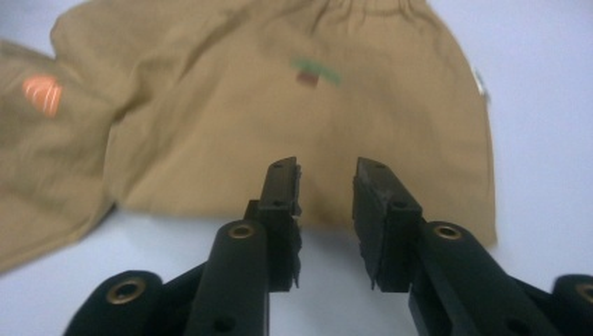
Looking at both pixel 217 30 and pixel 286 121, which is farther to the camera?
pixel 217 30

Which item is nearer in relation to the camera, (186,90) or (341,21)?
(186,90)

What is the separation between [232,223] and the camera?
3.00 inches

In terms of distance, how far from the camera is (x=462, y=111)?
0.205m

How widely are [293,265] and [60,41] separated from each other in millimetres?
281

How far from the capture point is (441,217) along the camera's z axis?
167 mm

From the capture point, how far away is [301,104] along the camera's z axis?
0.198 meters

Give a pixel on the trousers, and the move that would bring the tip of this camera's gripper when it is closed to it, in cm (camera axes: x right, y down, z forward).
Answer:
(209,126), offset (-6.4, -3.2, 8.0)

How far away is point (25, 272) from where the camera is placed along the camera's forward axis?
0.163m

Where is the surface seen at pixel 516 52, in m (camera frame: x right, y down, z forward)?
(0.172, -0.090, 0.235)

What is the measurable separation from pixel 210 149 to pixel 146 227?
0.058 metres

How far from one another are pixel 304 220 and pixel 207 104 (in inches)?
3.94

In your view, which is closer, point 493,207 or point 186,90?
point 493,207

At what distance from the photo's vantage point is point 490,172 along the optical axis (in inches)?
7.06

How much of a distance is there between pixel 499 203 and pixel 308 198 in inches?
4.30

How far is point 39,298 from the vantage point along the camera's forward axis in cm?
15.6

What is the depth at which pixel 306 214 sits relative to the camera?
0.169 m

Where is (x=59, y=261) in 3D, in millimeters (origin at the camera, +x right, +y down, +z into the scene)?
(-130, 51, 166)
